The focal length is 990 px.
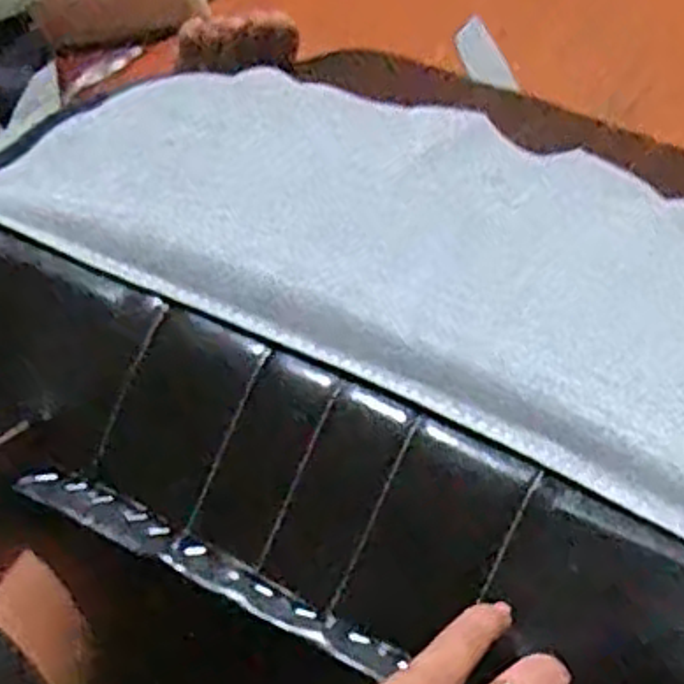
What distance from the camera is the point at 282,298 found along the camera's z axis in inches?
19.16

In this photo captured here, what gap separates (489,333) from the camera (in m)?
0.468

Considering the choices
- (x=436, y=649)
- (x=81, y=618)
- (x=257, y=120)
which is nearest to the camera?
(x=436, y=649)

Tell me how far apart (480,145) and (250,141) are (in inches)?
5.50

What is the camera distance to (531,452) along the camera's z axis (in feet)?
1.418

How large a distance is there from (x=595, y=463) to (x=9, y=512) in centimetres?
28.6

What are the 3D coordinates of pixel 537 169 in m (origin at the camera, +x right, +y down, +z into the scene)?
(0.122, -0.105, 0.611)

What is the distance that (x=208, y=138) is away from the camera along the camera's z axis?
600 mm

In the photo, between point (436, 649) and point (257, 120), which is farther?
point (257, 120)

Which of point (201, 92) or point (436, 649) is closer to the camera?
point (436, 649)

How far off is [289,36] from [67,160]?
275 millimetres

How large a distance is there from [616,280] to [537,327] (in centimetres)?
7.4

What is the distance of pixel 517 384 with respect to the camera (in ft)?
1.470

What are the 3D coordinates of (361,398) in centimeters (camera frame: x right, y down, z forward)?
(1.0, 2.7, 45.9)

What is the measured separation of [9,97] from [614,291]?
64.8cm

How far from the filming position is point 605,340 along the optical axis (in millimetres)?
478

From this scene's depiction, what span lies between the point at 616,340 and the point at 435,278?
0.095 metres

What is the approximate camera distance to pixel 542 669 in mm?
360

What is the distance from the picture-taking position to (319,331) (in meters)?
0.475

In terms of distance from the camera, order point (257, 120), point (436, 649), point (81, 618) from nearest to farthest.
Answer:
point (436, 649)
point (81, 618)
point (257, 120)

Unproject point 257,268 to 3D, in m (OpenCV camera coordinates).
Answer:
(-0.040, -0.035, 0.499)

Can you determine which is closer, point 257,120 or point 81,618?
point 81,618

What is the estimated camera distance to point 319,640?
44.8 cm
